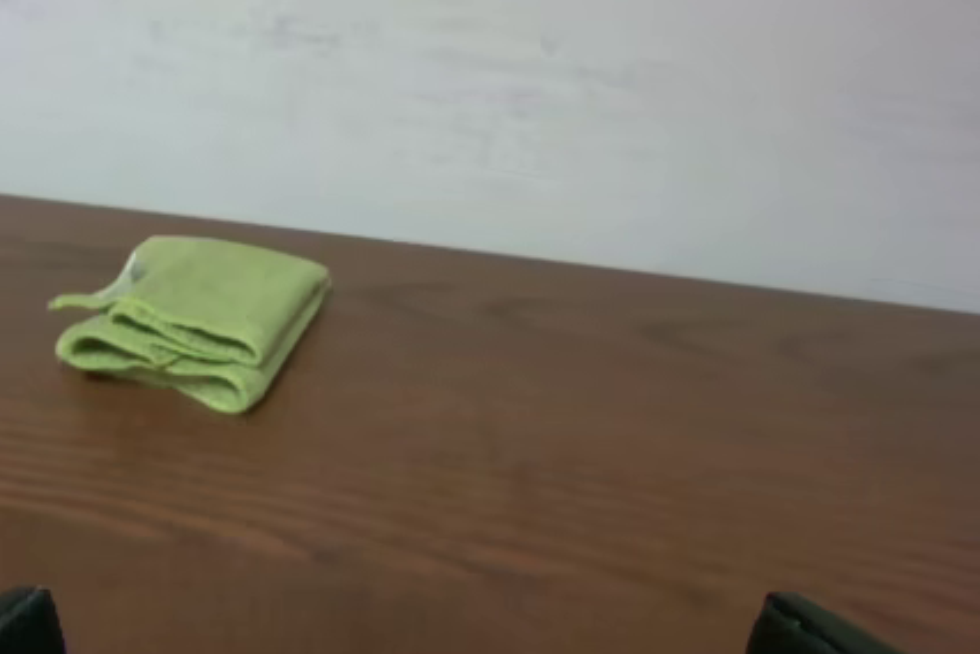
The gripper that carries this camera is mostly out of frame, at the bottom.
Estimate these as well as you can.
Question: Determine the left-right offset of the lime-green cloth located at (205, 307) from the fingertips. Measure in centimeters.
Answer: 11 cm left.

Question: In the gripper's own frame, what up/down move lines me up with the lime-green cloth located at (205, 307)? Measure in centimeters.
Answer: 8 cm down.

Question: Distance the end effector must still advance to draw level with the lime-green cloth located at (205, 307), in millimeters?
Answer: 320 mm.

